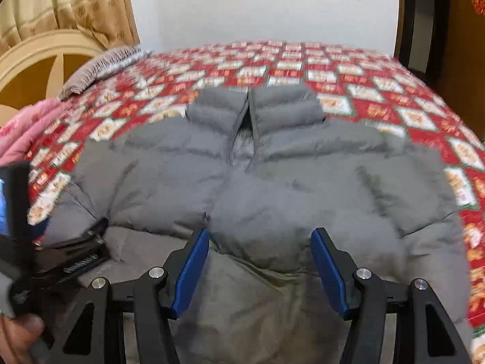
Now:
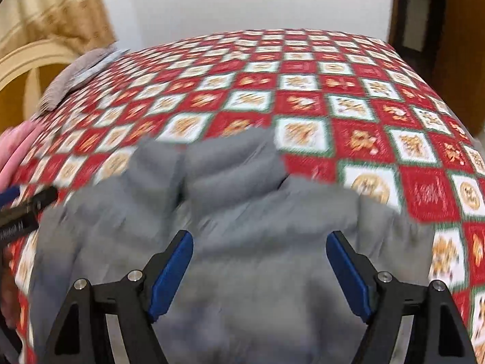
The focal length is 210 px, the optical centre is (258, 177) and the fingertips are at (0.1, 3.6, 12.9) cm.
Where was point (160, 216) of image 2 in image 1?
[225, 135]
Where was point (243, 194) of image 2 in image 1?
[296, 122]
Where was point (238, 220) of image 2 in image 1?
[293, 137]
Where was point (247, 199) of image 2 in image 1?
[298, 126]
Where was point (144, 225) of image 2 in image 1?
[208, 142]
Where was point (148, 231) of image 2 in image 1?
[212, 146]
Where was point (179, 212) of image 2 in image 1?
[239, 138]
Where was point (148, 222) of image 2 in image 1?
[213, 140]
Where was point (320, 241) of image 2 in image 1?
[359, 150]
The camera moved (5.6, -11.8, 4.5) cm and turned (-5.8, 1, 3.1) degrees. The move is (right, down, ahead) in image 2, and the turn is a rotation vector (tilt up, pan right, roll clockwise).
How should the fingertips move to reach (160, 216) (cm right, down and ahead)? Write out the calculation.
In image 1: (225, 135)
Lens distortion: large, but it mostly cancels out here
With the camera's turn undone = (225, 135) rotated by (5.8, -1, -3.1) degrees = (217, 114)
Shift in y = 114 - 216 = -102 px
Pixels from centre = 114 - 177 = -63 px
Depth = (focal length * move down - pixels from centre * move ahead) / shift = (210 * (-11.8) - (-63) * 4.5) / (-102) = (-2478 - (-283.5)) / (-102) = -2194.5 / (-102) = 21.5 cm
Right of the camera ~ -11.0 cm
Down from the camera ~ 4.4 cm
From the fingertips = (right, down, depth) - fingertips = (-11.0, 4.4, 21.5) - (0.1, 3.6, 12.9) = (-11.1, 0.8, 8.6) cm
Between the fingers? no
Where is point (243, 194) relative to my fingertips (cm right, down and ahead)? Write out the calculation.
In image 1: (296, 122)
Lens distortion: small
With the camera's turn undone = (296, 122) rotated by (5.8, -1, -3.1) degrees = (290, 97)
Shift in y = 97 - 194 = -97 px
Pixels from centre = 97 - 177 = -80 px
Depth = (focal length * move down - pixels from centre * move ahead) / shift = (210 * (-11.8) - (-80) * 4.5) / (-97) = (-2478 - (-360)) / (-97) = -2118 / (-97) = 21.8 cm
Right of the camera = (x - centre x) * depth / focal length = (243 - 258) * 21.8 / 210 = -1.6 cm
Down from the camera = (y - centre y) * depth / focal length = (194 - 177) * 21.8 / 210 = 1.8 cm
From the fingertips = (right, down, depth) - fingertips = (-1.6, 1.8, 21.8) - (0.1, 3.6, 12.9) = (-1.7, -1.8, 8.9) cm
Between the fingers? no
